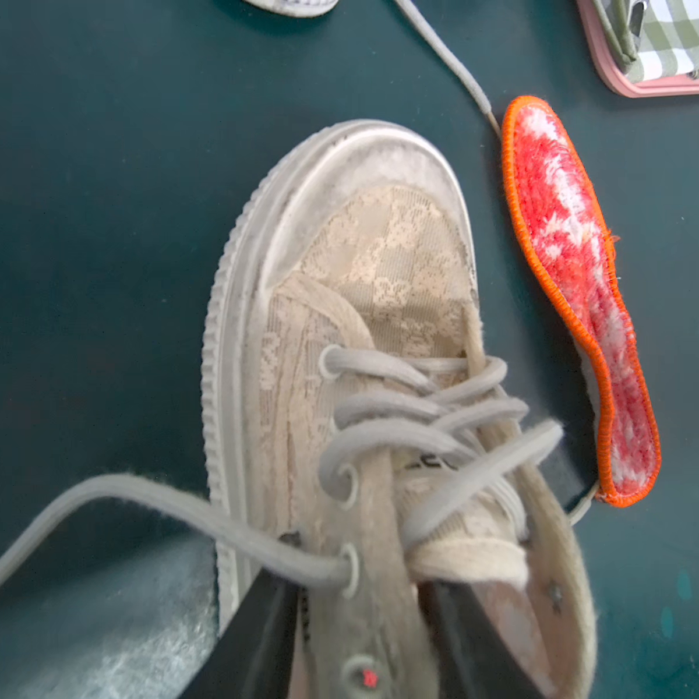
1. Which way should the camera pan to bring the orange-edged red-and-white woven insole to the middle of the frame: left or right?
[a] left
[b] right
b
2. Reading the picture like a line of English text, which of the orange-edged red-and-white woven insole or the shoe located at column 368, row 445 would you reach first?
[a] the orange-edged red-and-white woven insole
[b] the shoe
b
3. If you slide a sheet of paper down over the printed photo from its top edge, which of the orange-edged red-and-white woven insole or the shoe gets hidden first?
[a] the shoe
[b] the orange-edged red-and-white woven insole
b
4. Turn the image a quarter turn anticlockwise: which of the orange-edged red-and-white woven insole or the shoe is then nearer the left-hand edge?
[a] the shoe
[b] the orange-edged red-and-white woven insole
b
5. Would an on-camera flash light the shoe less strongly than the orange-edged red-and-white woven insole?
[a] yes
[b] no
b
